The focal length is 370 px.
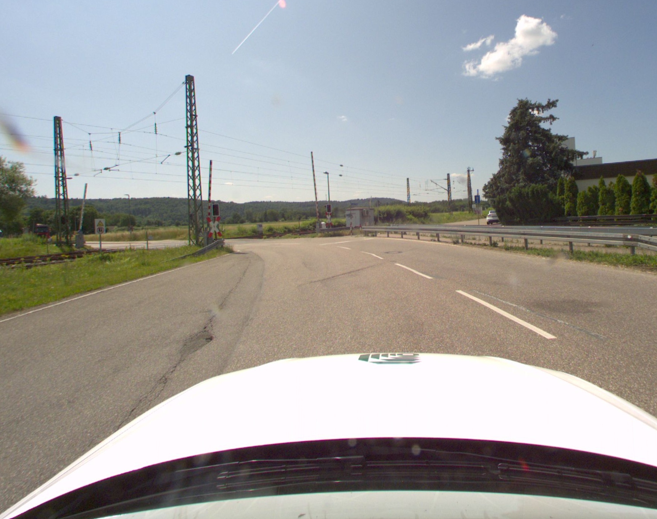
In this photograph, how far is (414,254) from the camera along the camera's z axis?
1374 cm

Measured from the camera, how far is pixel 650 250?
892 cm

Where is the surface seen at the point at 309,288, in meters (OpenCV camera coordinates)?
(-0.34, 0.59, 8.34)

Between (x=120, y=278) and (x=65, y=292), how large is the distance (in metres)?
2.21

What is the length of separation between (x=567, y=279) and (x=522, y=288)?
4.88ft

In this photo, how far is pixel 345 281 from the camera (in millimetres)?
9032

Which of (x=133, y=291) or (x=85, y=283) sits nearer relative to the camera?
(x=133, y=291)

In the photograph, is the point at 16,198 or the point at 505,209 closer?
the point at 505,209

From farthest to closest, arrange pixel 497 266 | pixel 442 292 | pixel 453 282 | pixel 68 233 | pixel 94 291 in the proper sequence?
pixel 68 233, pixel 94 291, pixel 497 266, pixel 453 282, pixel 442 292

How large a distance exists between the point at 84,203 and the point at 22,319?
3212cm

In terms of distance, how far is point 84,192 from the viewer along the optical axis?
35.2 meters

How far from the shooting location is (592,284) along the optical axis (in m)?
6.83

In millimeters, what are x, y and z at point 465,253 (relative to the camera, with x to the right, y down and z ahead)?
(5145, -211, 13262)

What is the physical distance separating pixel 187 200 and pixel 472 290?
2173 cm

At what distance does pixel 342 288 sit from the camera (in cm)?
811

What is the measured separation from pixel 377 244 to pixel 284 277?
1010 cm

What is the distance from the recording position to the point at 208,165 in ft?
80.4

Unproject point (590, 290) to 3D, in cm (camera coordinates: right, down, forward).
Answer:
(486, 61, 632)

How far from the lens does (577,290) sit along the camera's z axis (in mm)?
6438

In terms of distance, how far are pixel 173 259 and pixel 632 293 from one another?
1653 centimetres

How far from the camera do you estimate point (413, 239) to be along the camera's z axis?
20381 mm

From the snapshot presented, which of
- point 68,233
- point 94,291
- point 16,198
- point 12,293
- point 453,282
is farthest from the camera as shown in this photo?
point 16,198

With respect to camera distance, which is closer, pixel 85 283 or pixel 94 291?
pixel 94 291
